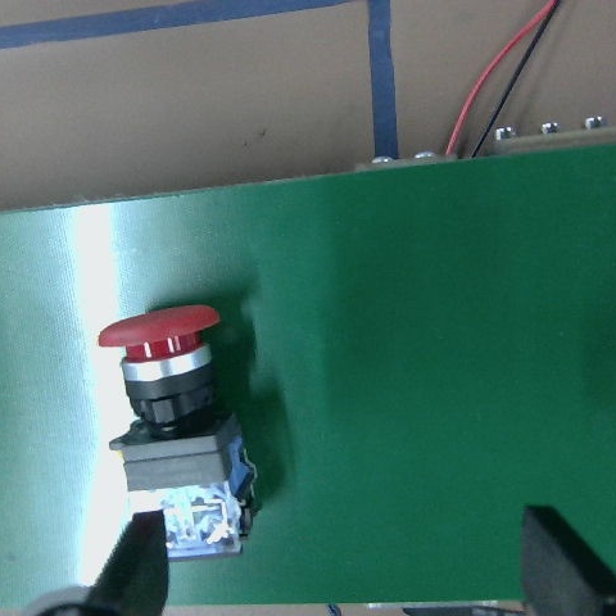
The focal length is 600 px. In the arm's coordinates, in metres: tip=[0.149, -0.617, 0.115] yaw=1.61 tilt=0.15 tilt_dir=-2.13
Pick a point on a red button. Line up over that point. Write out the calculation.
Red button: at (158, 334)
Going straight down, the gripper lands at: (348, 467)
Gap right in the image ≈ -0.056 m
Gap up in the image ≈ 0.050 m
Image right, in the arm's axes = (cos(yaw), sin(yaw)) = (cos(1.61), sin(1.61)) = (-0.039, 0.999)
Image up, in the arm's axes = (-sin(yaw), cos(yaw)) = (-0.999, -0.039)
Move = gap right * image right + gap up * image up = -0.056 * (-0.039, 0.999) + 0.050 * (-0.999, -0.039) = (-0.048, -0.058) m
Goal = tip + move = (0.149, -0.617) + (-0.048, -0.058) = (0.101, -0.675) m
Length of the move = sqrt((-0.048)^2 + (-0.058)^2) = 0.075 m
Lined up to begin with (within 0.02 m)? 0.075 >= 0.02, so no
